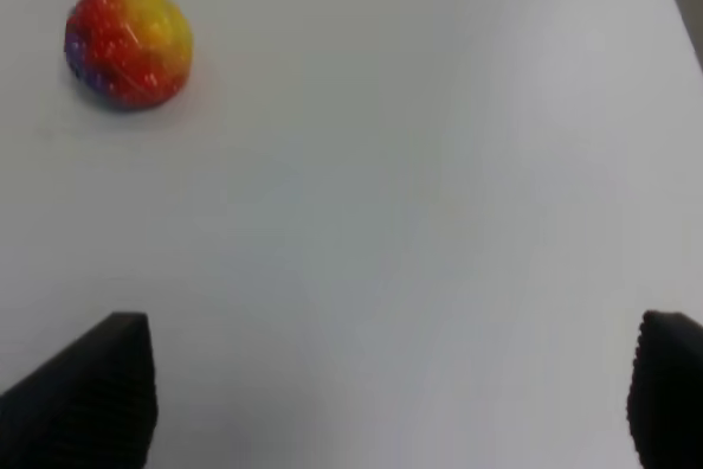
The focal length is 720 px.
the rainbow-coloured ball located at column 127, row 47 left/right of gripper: left
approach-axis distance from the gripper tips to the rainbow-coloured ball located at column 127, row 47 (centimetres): 27.2
